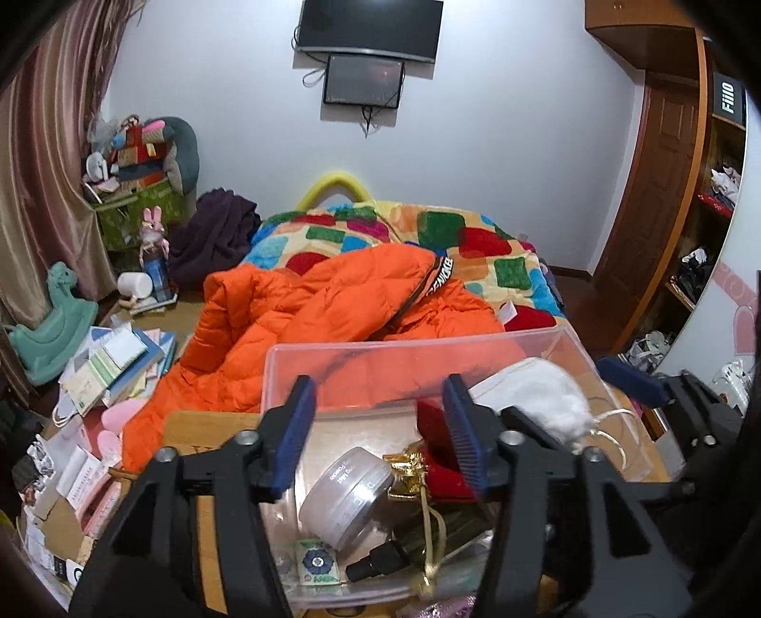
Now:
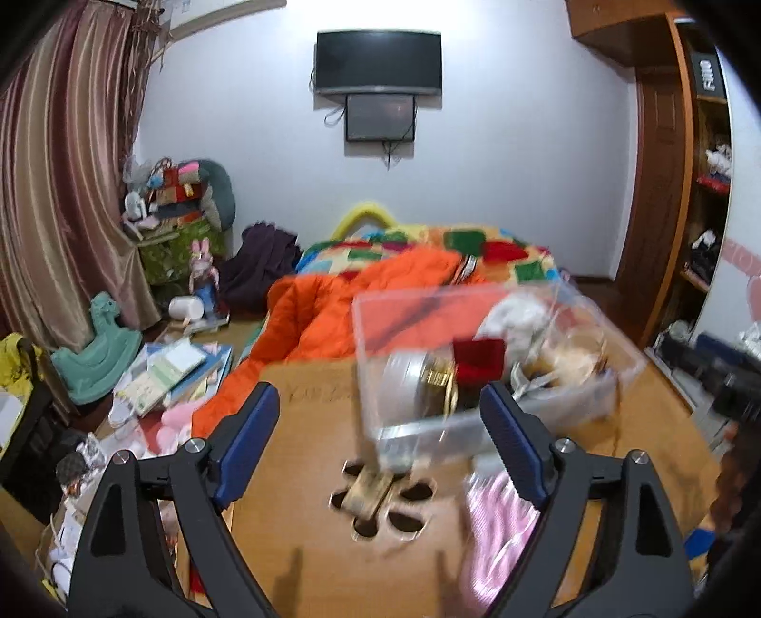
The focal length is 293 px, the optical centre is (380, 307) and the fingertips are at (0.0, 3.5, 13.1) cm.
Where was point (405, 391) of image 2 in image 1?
[337, 519]
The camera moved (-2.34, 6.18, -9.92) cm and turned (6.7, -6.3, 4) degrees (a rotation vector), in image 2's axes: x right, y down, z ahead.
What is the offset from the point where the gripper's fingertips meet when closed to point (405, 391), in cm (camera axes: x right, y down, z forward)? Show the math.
Match in image 1: (337, 519)
Lens distortion: too large to triangulate
Depth by eye ~ 20.6 cm
Right of the camera ~ 1.8 cm
Down from the camera ~ 6.1 cm
Offset = (right, down, depth) - fingertips = (1.8, 6.1, 20.6) - (0.0, 3.5, 13.1) = (1.8, 2.6, 7.5) cm
Is that point where the fingertips would close? no
